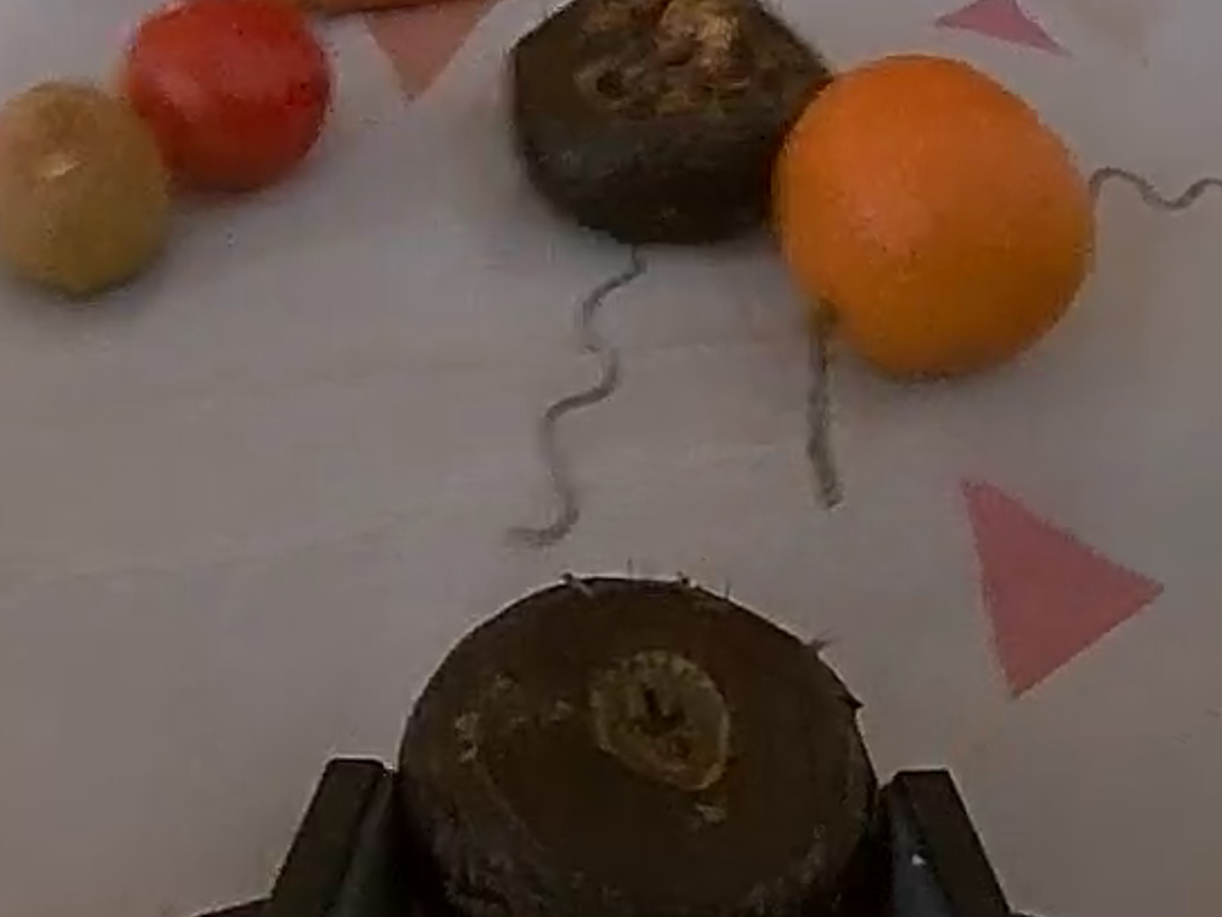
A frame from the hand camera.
> To slide the orange located at (924, 205) until it touches the dark round fruit located at (637, 792), which way, left or right, must the orange located at (924, 205) be pushed as seen in the image?
left
> With left and right reversed by mistake, which of the dark round fruit located at (637, 792) or the orange located at (924, 205) would be picked as 'the one on the left'?
the orange
